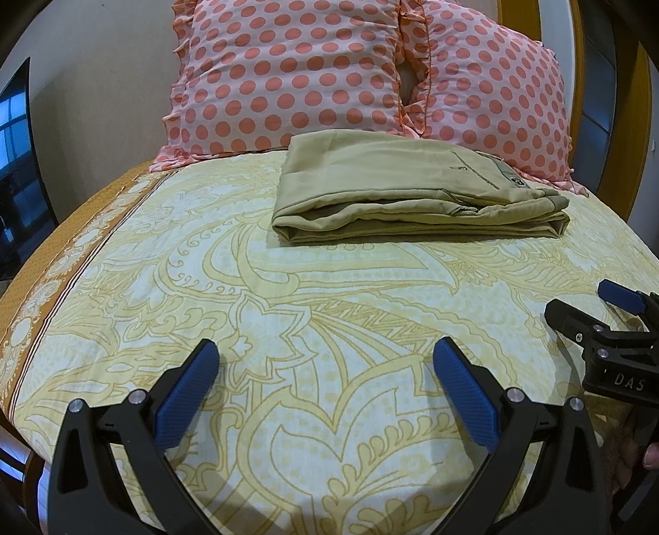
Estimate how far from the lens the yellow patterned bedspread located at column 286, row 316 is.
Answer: 13.5 centimetres.
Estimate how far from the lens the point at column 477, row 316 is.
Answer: 13.2 centimetres.
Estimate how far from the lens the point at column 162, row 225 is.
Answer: 21.8 centimetres.
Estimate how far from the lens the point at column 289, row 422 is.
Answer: 9.2 centimetres.
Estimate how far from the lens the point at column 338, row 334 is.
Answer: 12.6 centimetres.
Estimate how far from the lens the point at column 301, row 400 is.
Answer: 10.0 centimetres.
